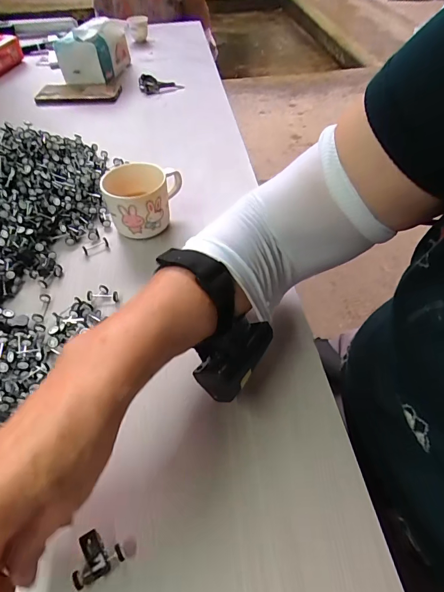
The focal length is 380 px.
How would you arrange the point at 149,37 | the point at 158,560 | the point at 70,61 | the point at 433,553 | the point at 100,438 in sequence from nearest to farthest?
the point at 100,438 < the point at 158,560 < the point at 433,553 < the point at 70,61 < the point at 149,37

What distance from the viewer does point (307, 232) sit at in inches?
11.42

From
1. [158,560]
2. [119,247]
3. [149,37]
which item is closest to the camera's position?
[158,560]

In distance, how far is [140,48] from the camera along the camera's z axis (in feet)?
2.856

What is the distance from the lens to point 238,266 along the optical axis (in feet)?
0.937

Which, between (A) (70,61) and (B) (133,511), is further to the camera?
(A) (70,61)

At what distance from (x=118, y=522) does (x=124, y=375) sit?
11.9 centimetres

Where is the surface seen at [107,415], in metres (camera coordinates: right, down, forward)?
(-0.062, 0.065, 0.204)

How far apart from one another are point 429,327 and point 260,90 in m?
2.780

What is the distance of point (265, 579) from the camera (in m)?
0.240

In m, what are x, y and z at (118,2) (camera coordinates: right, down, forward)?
(-0.300, -0.847, 1.089)

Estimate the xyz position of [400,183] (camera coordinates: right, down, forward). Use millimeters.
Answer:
(109, -69, 231)

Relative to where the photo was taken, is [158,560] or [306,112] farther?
[306,112]

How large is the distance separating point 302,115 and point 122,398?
2.720 meters

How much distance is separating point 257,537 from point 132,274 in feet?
0.985

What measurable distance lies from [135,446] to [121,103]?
638 mm

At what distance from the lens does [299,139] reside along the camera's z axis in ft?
7.371

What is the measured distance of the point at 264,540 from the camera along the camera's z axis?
10.08 inches

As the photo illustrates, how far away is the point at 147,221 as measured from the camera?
1.417ft

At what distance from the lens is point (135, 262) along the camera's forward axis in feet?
1.484

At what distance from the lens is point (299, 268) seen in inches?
12.69

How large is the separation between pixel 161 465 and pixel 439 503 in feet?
0.636

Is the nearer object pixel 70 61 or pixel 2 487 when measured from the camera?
pixel 2 487
